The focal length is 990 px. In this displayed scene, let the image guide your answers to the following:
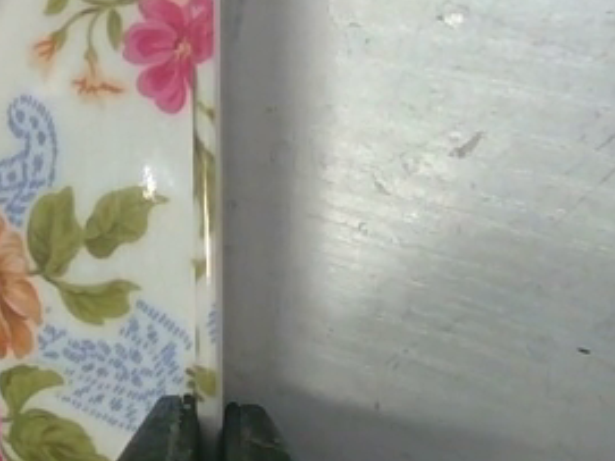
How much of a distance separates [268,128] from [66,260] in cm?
4.1

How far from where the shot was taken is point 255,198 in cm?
13.9

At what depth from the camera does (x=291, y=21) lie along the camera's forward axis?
0.131 metres

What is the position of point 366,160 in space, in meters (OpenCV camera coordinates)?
(0.007, -0.009, 0.131)

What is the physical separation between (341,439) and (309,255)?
0.028 m

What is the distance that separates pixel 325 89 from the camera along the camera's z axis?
0.131m

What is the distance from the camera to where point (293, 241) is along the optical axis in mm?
138

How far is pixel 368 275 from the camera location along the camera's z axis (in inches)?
5.32

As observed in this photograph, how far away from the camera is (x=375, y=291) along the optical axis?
135mm

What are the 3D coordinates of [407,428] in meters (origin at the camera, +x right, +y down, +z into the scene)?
(0.014, 0.028, 0.138)

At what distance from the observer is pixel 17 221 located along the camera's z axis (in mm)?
155

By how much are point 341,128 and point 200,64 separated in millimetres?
22

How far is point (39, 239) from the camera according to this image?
154mm

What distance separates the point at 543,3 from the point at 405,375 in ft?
0.169

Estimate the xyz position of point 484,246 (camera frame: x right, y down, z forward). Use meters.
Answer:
(0.022, 0.002, 0.127)

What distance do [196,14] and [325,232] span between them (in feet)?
0.112

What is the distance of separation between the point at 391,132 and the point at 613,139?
27mm

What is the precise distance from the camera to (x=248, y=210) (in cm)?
13.9
